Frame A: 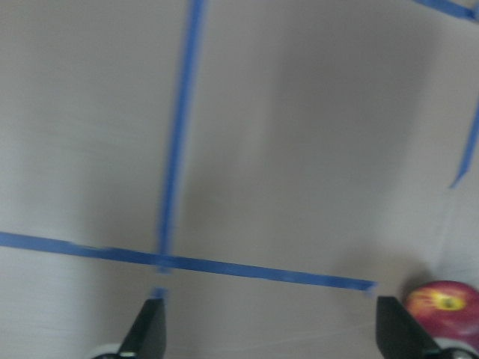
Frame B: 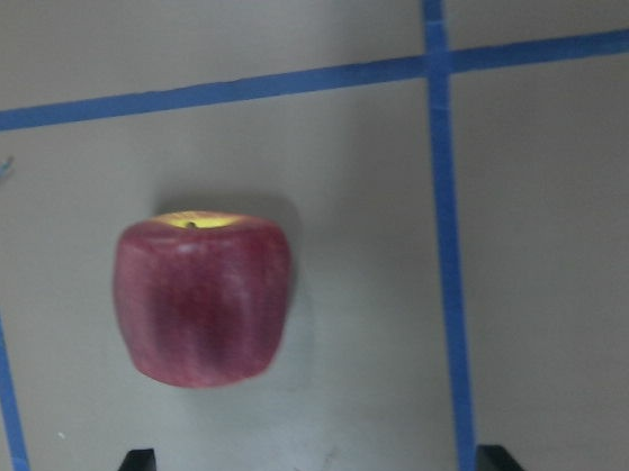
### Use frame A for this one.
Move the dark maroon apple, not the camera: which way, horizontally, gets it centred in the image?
left

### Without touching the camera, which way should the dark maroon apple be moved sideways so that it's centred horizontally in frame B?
right

